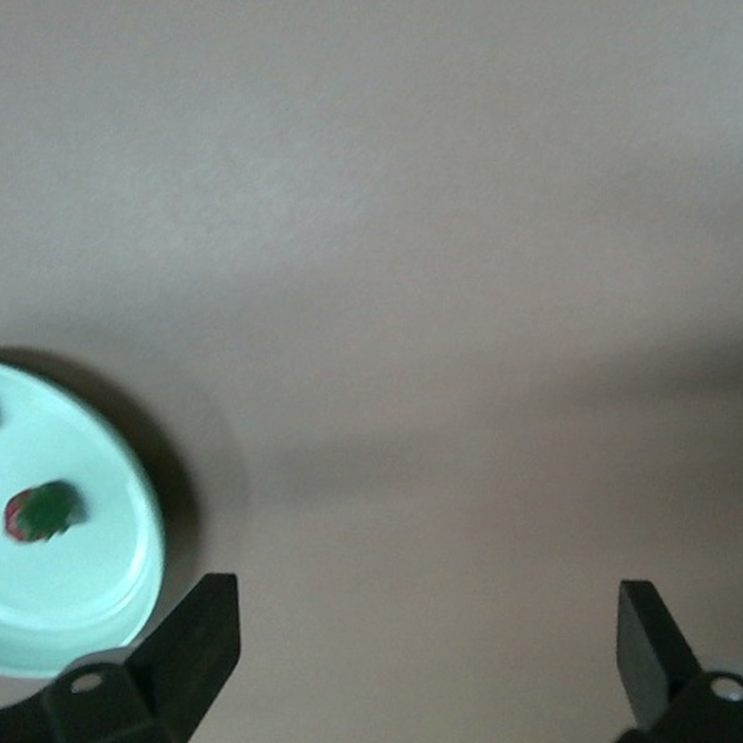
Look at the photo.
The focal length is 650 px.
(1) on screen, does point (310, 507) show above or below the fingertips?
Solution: above
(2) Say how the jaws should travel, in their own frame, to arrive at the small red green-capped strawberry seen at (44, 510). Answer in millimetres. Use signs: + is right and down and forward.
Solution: [-226, 31, 188]
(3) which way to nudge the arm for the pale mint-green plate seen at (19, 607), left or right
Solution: left
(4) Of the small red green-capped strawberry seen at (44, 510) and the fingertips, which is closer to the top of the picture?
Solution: the small red green-capped strawberry seen at (44, 510)
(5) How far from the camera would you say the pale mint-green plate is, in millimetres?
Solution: 398
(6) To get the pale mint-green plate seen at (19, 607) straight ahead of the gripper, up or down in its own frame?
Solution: down
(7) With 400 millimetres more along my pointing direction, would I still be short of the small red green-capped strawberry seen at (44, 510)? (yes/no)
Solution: no
